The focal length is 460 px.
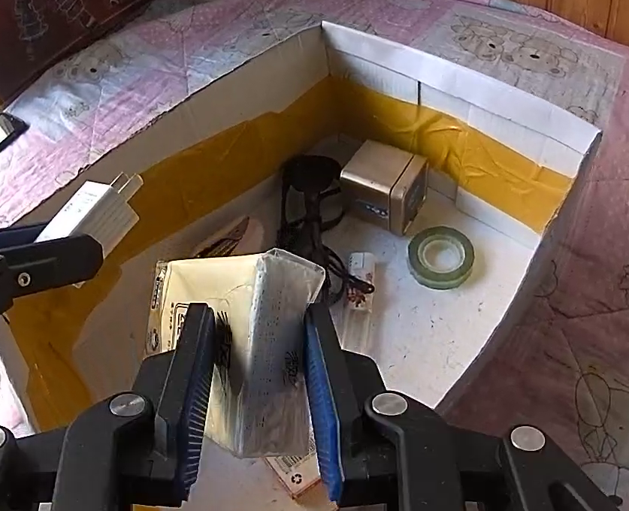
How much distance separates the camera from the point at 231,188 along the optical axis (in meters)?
0.346

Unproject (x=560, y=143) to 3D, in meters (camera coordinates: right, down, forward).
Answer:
(0.148, -0.061, 0.242)

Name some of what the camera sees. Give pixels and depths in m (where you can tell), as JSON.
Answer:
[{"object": "dark cord", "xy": [309, 200]}, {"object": "tape roll", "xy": [441, 258], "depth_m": 0.321}, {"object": "tissue pack", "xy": [272, 349], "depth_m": 0.114}, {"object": "small gold cube", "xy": [382, 182], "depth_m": 0.314}]

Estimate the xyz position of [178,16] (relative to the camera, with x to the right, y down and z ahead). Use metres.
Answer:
(-0.193, -0.347, 0.587)

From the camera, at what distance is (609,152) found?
14.39 inches

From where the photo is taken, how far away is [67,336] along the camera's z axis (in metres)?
0.297

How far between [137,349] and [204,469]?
102 mm

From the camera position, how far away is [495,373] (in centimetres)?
27.3

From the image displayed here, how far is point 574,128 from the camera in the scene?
0.228 metres

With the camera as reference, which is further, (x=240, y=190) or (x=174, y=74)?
(x=174, y=74)

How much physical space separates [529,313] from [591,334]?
0.161 ft

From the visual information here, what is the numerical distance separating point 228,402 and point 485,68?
47.5 cm

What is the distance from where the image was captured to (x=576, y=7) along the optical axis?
0.482 metres

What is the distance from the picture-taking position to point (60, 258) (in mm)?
157

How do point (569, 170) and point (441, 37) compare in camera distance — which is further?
point (441, 37)

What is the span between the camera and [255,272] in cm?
11.4

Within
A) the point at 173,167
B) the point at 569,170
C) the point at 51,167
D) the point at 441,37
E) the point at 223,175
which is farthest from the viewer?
the point at 441,37

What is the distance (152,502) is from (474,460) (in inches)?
2.23
